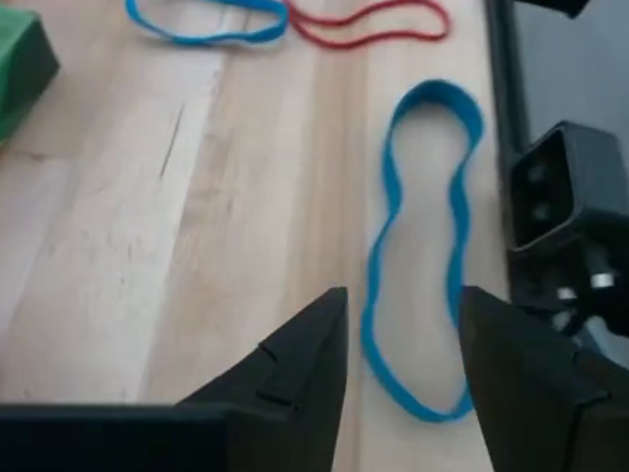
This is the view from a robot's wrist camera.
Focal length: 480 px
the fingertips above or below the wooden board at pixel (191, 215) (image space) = below
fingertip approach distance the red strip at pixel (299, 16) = 6.7 inches
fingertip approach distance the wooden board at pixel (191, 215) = 3.1 inches
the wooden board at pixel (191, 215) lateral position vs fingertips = 3.1 inches to the left
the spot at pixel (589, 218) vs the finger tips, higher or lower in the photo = higher
